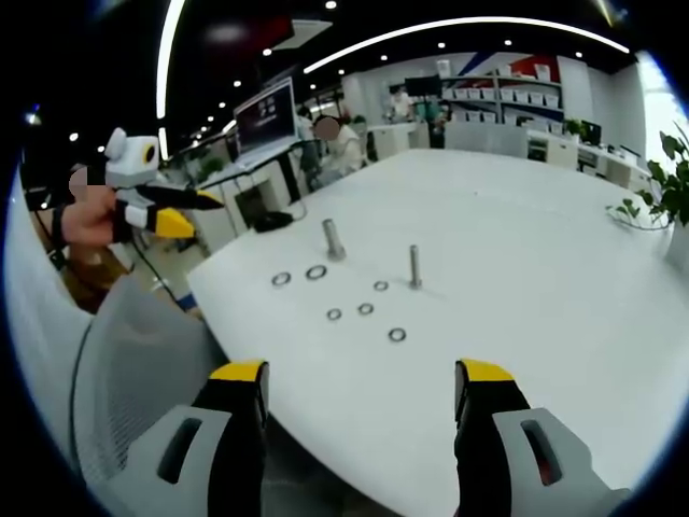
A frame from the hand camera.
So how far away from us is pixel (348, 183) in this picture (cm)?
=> 74.3 centimeters
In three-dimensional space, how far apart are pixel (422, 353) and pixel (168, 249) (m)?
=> 4.674 meters
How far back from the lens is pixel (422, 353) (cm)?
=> 21.1 centimeters
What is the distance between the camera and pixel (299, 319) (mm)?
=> 287 millimeters
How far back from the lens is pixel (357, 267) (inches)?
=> 13.8 inches
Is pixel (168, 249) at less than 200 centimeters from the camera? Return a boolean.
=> False
